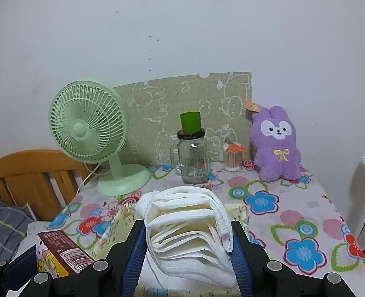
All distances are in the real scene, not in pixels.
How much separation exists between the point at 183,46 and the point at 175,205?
56.7 centimetres

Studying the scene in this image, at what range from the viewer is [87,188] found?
60.2 cm

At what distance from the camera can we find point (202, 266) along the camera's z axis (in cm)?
9.6

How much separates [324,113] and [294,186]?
0.981 feet

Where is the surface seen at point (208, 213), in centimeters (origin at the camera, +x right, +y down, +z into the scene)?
(1.3, 3.2, 9.7)

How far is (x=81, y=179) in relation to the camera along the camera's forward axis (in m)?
0.768

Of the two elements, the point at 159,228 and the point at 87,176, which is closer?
the point at 159,228

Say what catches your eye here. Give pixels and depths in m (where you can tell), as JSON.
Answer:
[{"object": "glass jar", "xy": [194, 159]}, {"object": "green fan", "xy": [89, 132], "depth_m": 0.439}, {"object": "purple plush rabbit", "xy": [277, 145], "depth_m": 0.498}]

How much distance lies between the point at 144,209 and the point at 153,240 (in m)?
0.018

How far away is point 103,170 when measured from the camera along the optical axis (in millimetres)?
719

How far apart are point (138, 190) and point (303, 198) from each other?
43.1 cm

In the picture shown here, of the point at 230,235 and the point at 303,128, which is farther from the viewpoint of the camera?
the point at 303,128

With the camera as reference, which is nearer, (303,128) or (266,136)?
(266,136)

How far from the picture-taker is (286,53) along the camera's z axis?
520mm

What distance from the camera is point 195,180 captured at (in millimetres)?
545

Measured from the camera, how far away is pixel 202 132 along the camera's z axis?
0.514 metres

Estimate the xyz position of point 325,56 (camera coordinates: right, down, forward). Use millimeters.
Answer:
(448, -314, 493)

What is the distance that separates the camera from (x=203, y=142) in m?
0.525
